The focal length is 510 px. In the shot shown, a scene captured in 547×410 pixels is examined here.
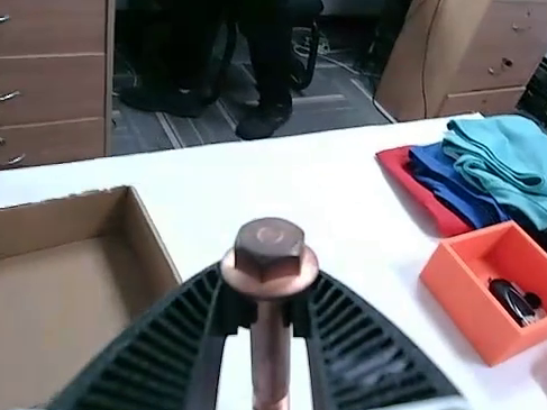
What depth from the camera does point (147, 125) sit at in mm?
1579

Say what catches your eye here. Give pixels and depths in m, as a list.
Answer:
- copper hex-head bolt (266, 252): 0.111 m

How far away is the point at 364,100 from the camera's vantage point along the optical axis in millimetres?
2027

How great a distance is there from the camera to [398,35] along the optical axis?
82.07 inches

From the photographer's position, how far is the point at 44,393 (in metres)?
0.33

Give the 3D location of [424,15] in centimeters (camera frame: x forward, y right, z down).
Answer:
(183.7, 55.7, -70.3)

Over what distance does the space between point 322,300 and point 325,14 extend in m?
2.38

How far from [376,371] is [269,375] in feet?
0.17

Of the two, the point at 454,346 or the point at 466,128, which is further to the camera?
the point at 466,128

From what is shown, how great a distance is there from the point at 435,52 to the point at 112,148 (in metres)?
1.18

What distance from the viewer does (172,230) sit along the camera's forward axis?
0.45 metres

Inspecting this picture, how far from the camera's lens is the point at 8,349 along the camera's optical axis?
342 mm

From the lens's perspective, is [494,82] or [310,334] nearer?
[310,334]

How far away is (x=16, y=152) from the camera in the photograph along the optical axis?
1.18 meters

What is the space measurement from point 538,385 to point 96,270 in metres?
0.37

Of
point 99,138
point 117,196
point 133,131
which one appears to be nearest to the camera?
point 117,196

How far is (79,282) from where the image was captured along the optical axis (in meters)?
0.39

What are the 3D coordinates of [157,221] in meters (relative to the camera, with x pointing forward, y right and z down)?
(0.451, -0.101, 0.015)
